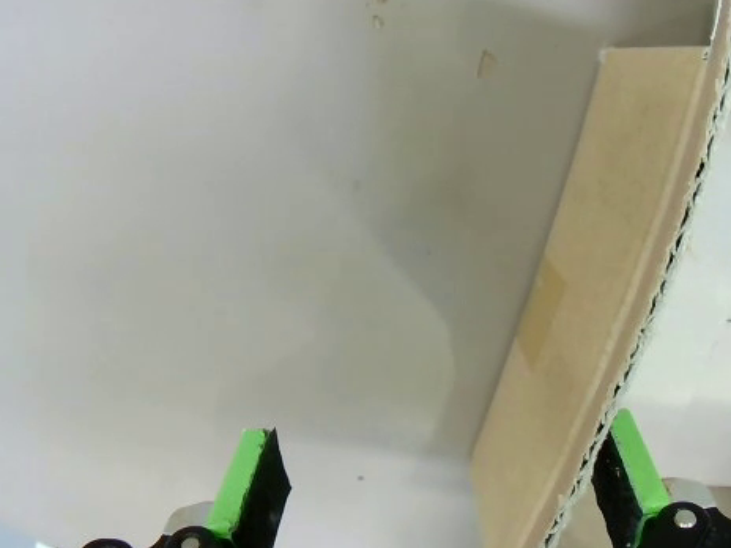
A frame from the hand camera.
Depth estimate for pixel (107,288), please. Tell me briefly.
The camera sees pixel (107,288) at a depth of 30.0 centimeters.

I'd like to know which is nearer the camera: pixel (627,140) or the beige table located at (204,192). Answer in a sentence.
Between pixel (627,140) and the beige table located at (204,192), the one more in the foreground is pixel (627,140).

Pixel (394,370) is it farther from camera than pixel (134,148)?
Yep.

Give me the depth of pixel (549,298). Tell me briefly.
Looking through the camera, pixel (549,298) is about 24.5 centimeters away.

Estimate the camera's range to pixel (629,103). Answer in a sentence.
In this image, the depth of pixel (629,103) is roughly 19.3 centimeters.

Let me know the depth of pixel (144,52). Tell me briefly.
The depth of pixel (144,52) is 25.4 centimeters.

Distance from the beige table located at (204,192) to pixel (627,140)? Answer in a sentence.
The actual distance between pixel (627,140) and the beige table located at (204,192) is close to 19.9 centimeters.

